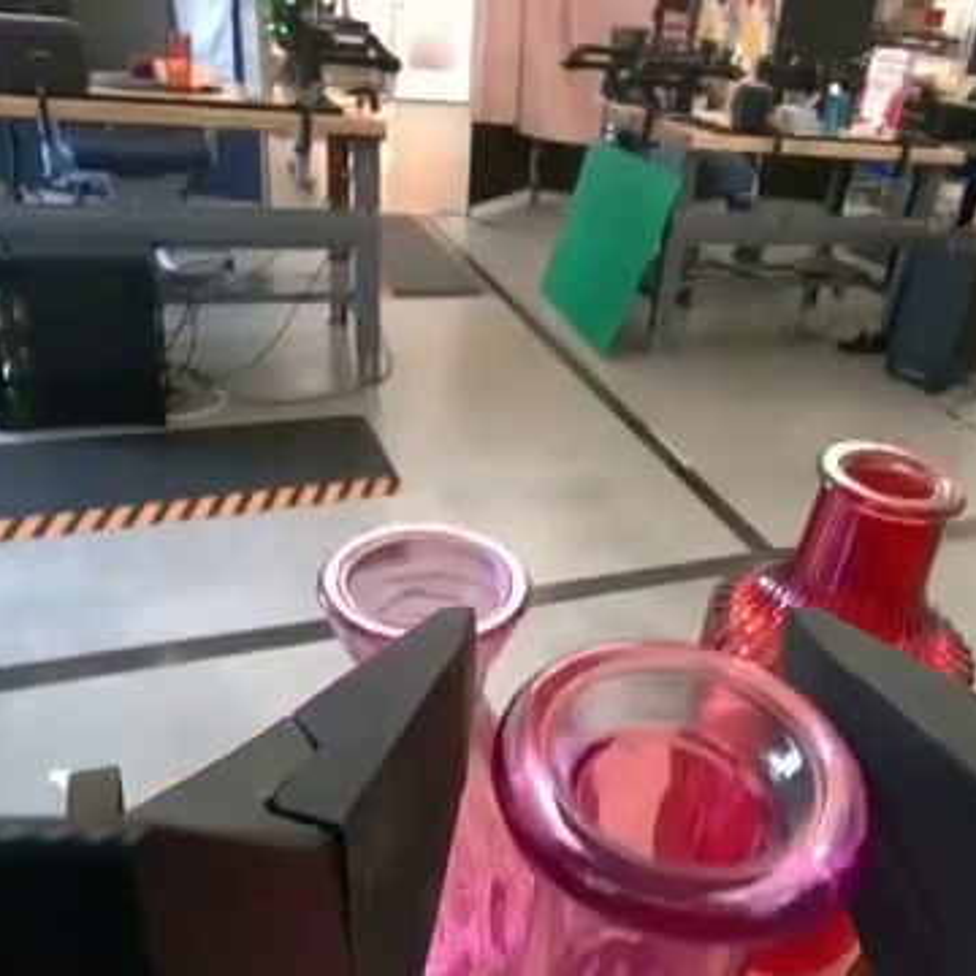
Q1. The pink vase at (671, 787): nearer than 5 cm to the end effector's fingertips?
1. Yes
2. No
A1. 1. Yes

